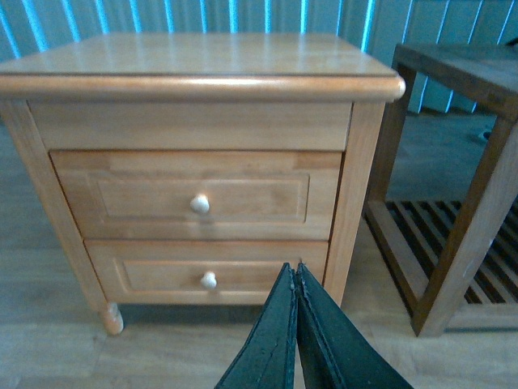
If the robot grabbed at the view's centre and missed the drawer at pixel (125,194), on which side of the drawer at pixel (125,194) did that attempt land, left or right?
Right.
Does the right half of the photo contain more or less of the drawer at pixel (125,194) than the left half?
Less.
